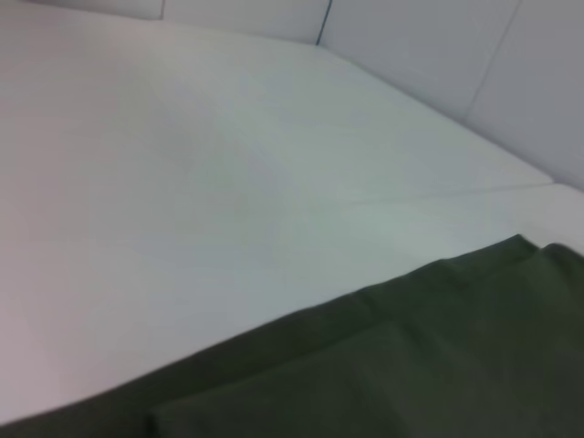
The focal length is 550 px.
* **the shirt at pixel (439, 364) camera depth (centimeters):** 35.5
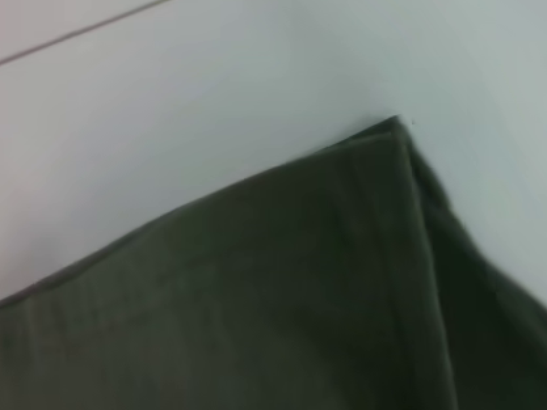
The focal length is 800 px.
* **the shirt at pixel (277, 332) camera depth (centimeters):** 39.9
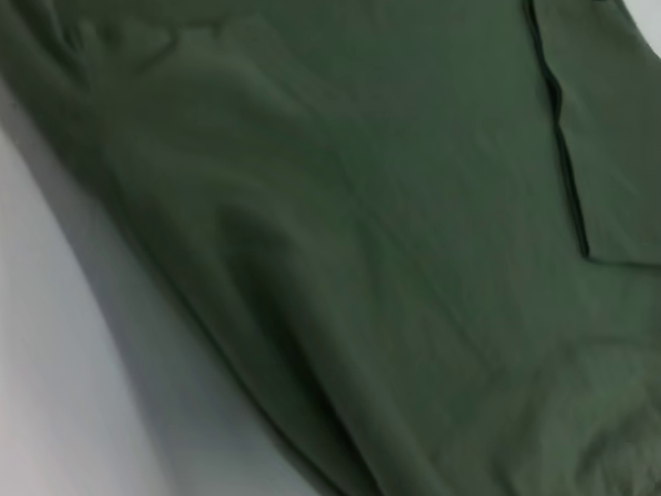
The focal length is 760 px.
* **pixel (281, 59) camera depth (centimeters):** 33.3
